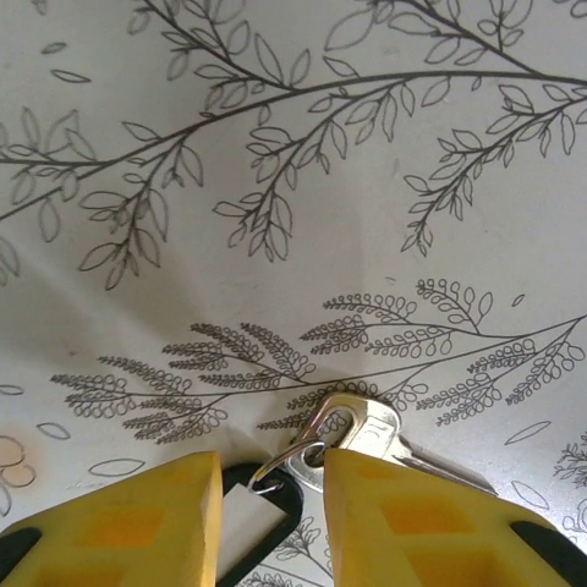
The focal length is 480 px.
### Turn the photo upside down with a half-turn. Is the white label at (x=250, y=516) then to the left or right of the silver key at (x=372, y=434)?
right

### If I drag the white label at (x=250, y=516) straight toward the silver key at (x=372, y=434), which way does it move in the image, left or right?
right

